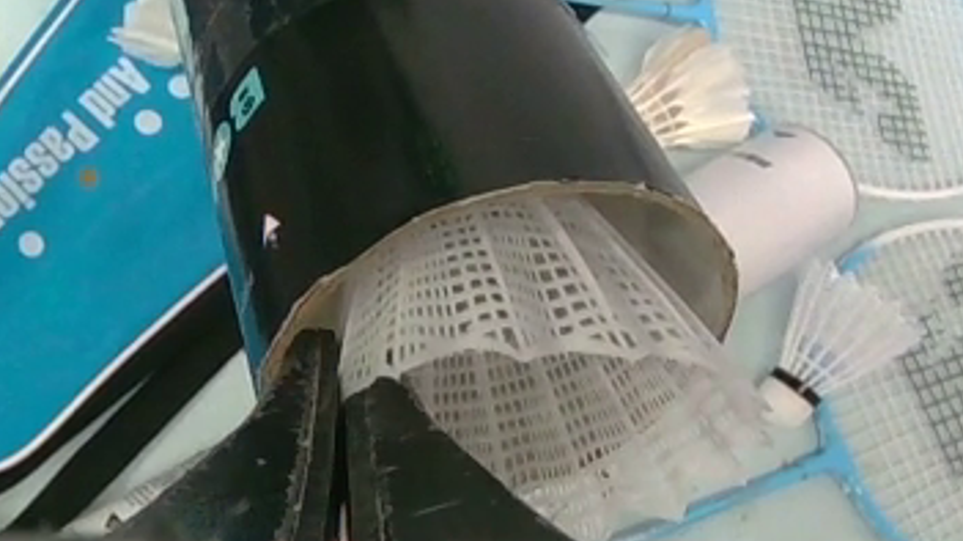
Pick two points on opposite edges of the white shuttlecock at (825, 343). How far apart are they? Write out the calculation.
Real size ≈ 4.5 cm
Opposite edges: (796, 300), (852, 382)
Apparent size = √((852 - 796)² + (382 - 300)²) = 99 px
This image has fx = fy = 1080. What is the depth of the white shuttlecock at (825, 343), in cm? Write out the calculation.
Depth = focal length · real size / apparent size = 1080 · 4.5 / 99 = 49.1 cm
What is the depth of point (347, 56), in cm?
14.7
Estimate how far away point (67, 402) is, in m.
0.413
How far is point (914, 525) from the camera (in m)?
0.531
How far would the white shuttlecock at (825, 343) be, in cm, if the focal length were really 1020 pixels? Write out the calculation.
Depth = focal length · real size / apparent size = 1020 · 4.5 / 99 = 46.4 cm
